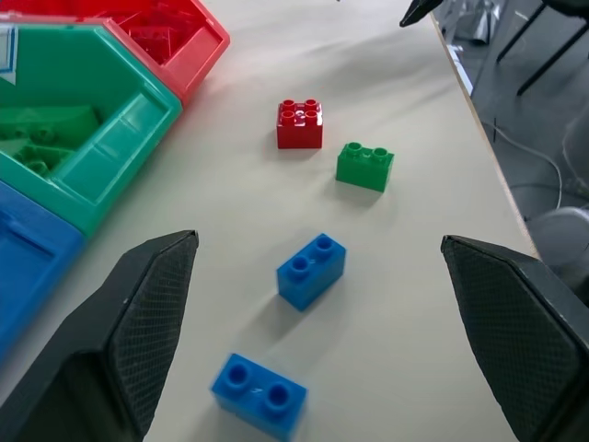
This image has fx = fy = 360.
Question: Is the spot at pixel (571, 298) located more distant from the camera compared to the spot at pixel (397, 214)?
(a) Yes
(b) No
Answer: (b) No

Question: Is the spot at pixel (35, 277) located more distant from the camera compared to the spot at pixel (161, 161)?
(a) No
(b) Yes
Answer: (a) No

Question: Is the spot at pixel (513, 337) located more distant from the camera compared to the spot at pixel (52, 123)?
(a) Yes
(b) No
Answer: (b) No

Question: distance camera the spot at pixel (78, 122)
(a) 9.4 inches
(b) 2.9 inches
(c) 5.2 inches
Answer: (a) 9.4 inches

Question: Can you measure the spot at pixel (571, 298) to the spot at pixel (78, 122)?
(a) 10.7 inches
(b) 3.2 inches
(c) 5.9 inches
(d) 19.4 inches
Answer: (a) 10.7 inches

